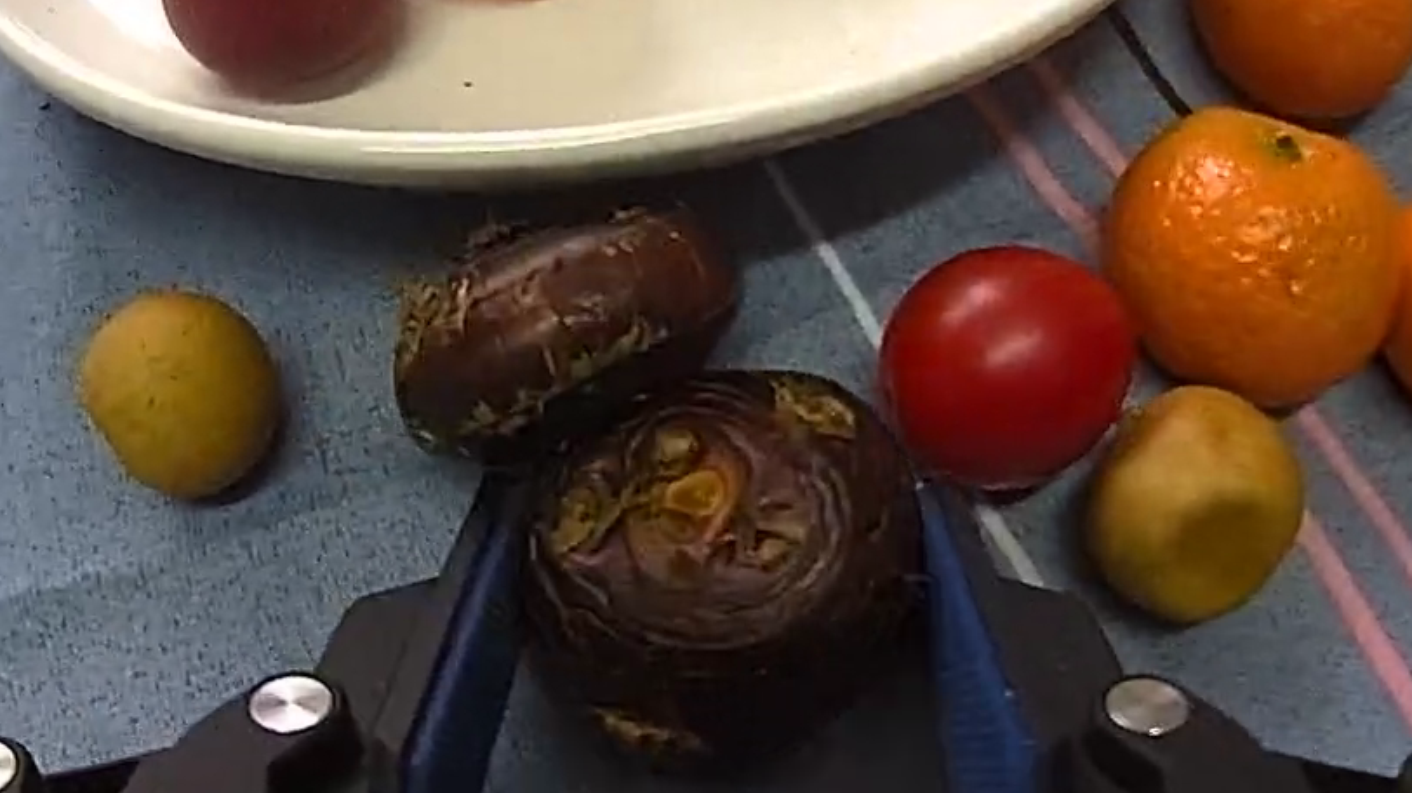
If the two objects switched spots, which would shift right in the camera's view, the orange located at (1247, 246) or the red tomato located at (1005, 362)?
The red tomato
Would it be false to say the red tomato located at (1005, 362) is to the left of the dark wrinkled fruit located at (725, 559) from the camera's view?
Yes
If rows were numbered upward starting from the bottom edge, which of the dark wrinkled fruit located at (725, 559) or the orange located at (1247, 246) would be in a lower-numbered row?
The dark wrinkled fruit
